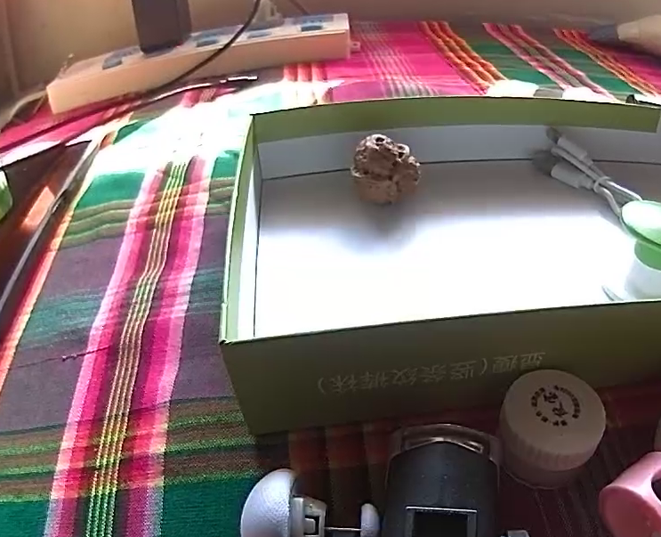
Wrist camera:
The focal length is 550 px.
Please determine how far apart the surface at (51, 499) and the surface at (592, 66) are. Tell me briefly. Looks like 48.2 centimeters.
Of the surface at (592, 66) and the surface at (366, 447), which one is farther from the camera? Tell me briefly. Probably the surface at (592, 66).
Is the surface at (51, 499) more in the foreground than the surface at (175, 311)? yes
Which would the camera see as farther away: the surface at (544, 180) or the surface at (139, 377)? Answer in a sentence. It would be the surface at (544, 180).
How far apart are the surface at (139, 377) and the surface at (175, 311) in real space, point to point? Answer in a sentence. That's roughly 3.0 centimeters.
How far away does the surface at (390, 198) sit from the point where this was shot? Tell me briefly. Somewhere near 22.3 centimeters.
